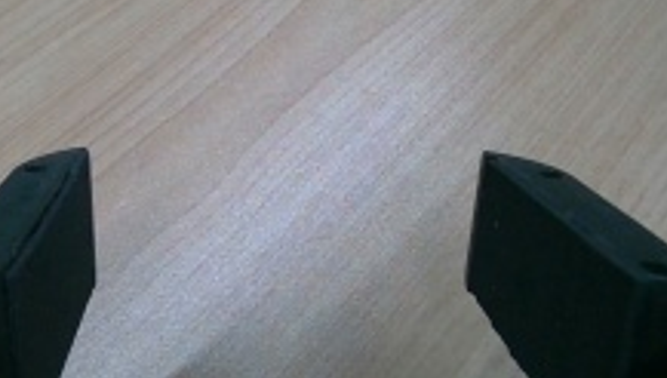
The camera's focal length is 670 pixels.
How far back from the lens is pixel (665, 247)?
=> around 3.1 inches
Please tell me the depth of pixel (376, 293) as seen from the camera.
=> around 5.1 inches
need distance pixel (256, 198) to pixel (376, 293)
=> around 1.2 inches
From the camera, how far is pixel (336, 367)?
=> around 4.8 inches
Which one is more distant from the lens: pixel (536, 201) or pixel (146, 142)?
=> pixel (146, 142)
